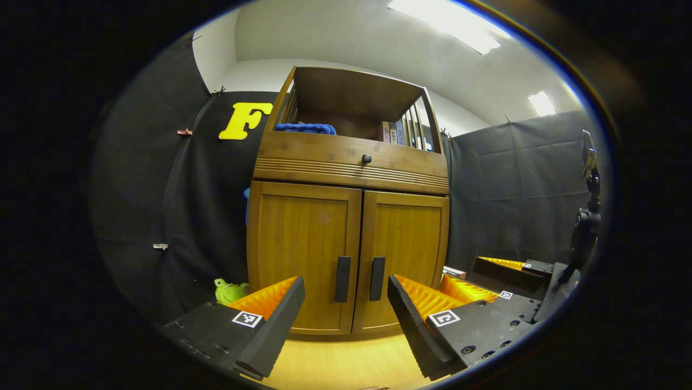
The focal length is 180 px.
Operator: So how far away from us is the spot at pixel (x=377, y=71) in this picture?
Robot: 1538 millimeters
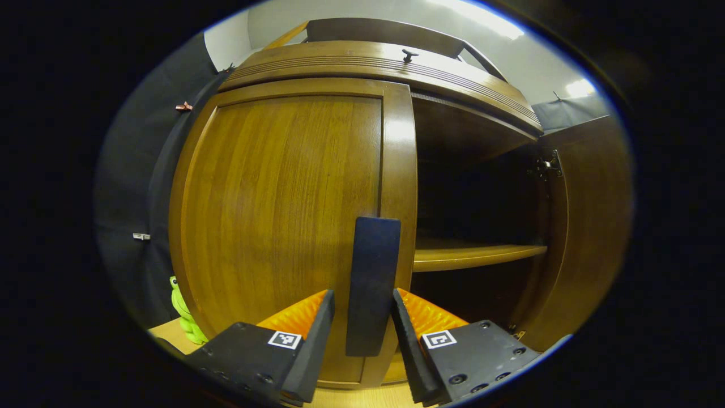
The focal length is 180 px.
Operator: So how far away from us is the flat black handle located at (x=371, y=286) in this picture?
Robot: 106 millimeters
